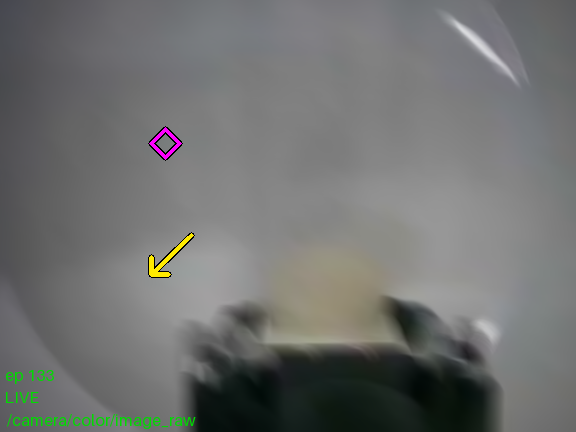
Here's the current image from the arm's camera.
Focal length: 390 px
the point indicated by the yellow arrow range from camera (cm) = 22.7
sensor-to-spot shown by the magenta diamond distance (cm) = 22.1
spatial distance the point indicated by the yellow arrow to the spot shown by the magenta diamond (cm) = 7.4
